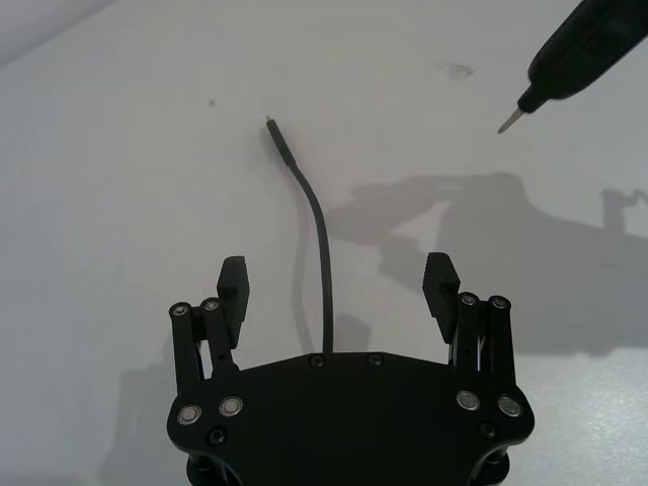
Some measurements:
3D distance between the spot at pixel (x=499, y=360) and the spot at pixel (x=182, y=281): 175 mm
3D distance between the spot at pixel (x=387, y=448) and the spot at pixel (x=451, y=36): 350 mm
3D distance between the spot at pixel (x=281, y=399) and the spot at pixel (x=125, y=311): 154 mm
sensor-to-spot at pixel (x=387, y=448) distance: 94 mm
the spot at pixel (x=236, y=21) behind the spot at pixel (x=281, y=399) (depth): 261 mm
the spot at pixel (x=451, y=36) distance from viewpoint: 342 mm
camera-to-spot at pixel (x=125, y=311) distance: 221 mm
depth at the spot at pixel (x=499, y=360): 131 mm
